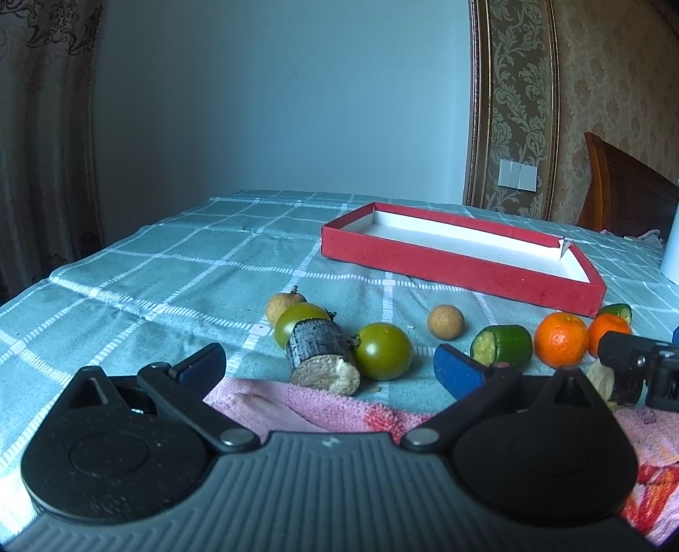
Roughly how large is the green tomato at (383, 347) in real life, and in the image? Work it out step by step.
Actual size ~ 3.3 cm
Endpoints: (383, 322), (383, 380)
Size in pixels = 380 - 322 = 58 px
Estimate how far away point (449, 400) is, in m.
0.161
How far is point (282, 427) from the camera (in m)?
0.128
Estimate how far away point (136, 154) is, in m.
0.832
